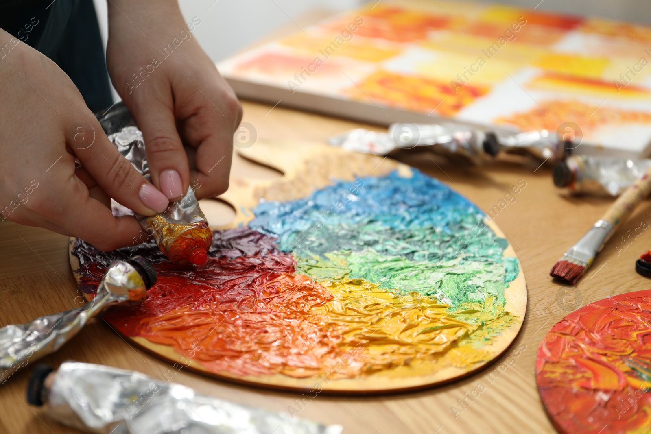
Measured point to point, the black tube cap at pixel (38, 384) and the wooden palette at pixel (398, 301) are 18.5 cm apart.
Point (601, 350) appears at a camera distance of 43.5 cm.
Relative to the camera, the black tube cap at pixel (38, 384) sits at a depth of 39.5 cm.
Measured from the camera, the wooden palette at pixel (398, 301) is 47.0 cm away.
